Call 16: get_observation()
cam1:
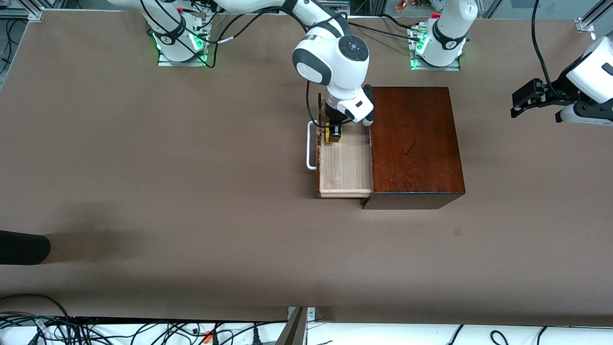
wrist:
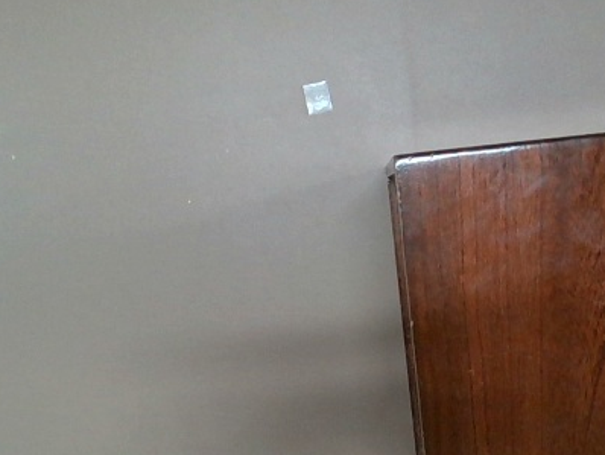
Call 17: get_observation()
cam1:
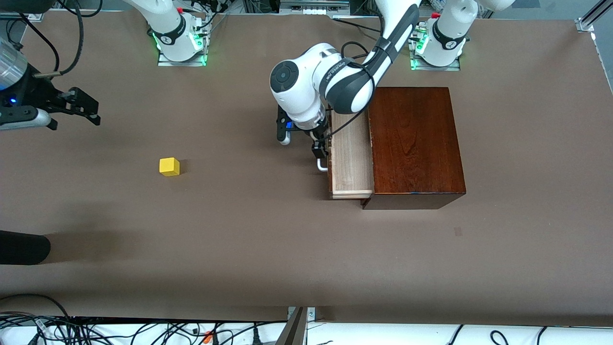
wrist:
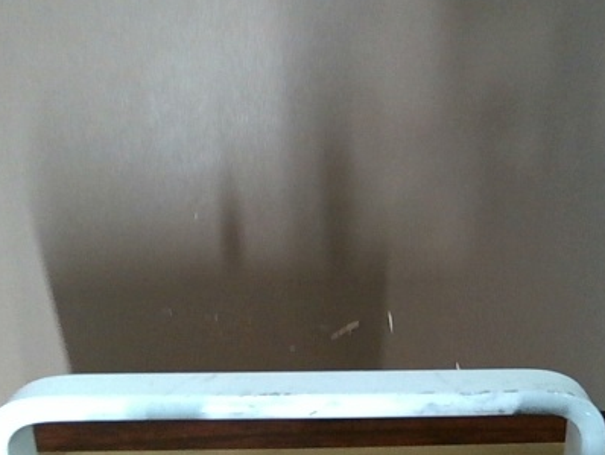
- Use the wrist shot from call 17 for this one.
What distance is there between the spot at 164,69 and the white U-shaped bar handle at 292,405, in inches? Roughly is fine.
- Approx. 7 inches.
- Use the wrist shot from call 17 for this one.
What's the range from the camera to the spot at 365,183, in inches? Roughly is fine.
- Approx. 11 inches.
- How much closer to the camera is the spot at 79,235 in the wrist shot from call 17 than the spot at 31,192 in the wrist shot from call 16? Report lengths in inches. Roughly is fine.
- 13 inches.
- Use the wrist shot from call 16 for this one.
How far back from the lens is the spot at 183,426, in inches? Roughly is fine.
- Approx. 25 inches.
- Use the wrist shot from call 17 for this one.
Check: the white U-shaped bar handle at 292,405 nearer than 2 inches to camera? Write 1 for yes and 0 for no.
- 0
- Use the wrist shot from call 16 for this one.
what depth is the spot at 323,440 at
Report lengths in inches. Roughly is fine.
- Approx. 24 inches.
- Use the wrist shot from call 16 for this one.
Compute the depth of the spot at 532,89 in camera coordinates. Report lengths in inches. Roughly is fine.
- Approx. 23 inches.
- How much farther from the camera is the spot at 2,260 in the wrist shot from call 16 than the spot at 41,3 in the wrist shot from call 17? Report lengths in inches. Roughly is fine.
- 14 inches.
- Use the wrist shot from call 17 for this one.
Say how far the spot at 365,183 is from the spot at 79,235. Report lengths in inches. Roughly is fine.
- Approx. 6 inches.
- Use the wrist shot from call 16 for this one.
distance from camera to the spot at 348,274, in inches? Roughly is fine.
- Approx. 24 inches.
